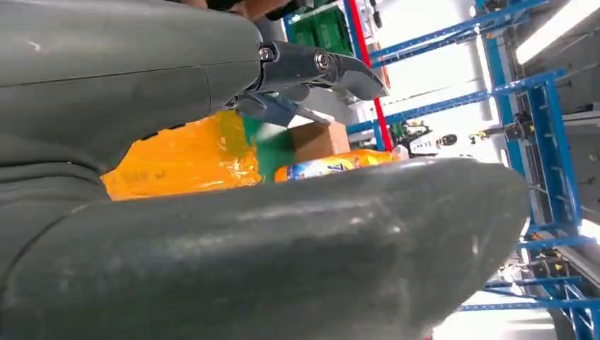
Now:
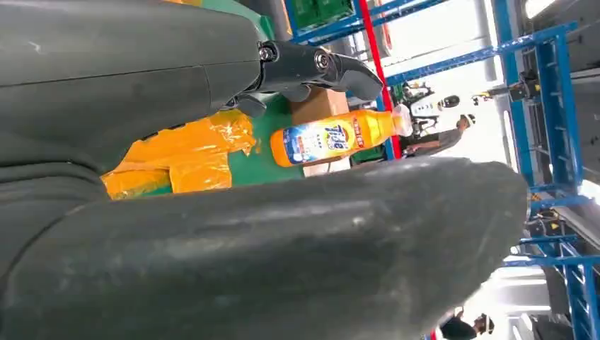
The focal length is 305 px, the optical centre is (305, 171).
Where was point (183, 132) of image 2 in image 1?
[194, 168]
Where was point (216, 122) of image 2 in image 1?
[225, 159]
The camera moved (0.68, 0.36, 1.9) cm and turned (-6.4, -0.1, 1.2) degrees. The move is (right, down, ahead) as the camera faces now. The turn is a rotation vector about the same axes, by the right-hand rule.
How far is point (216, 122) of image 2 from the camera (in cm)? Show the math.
Same point in image 1: (225, 159)
Lens distortion: small
Without the rotation = (225, 159) rotated by (6.4, 0.1, -1.2) degrees = (224, 126)
Shift in x = 224 − 216 = 8 px, too small to triangulate
Estimated depth ≈ 47.7 cm
